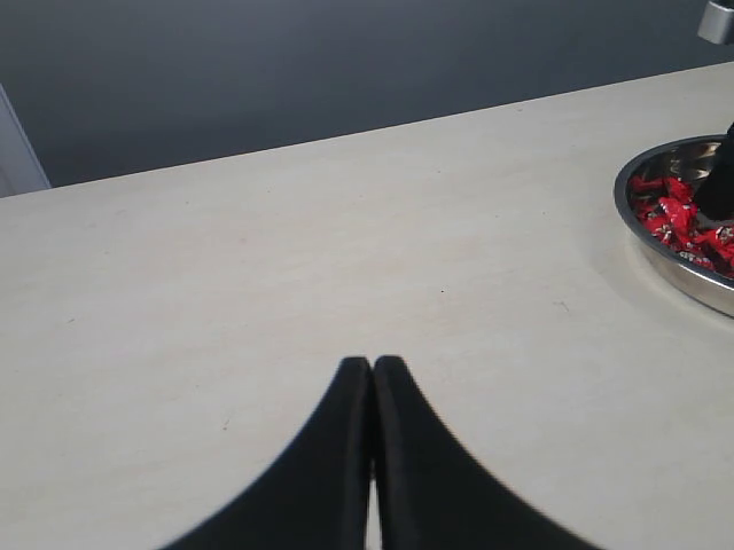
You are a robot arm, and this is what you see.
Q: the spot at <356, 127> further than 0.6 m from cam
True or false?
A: True
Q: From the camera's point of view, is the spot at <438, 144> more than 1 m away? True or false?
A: False
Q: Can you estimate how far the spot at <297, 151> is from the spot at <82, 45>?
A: Roughly 0.388 m
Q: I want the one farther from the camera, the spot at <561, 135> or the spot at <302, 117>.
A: The spot at <302, 117>
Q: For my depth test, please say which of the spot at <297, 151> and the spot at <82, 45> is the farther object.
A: The spot at <82, 45>
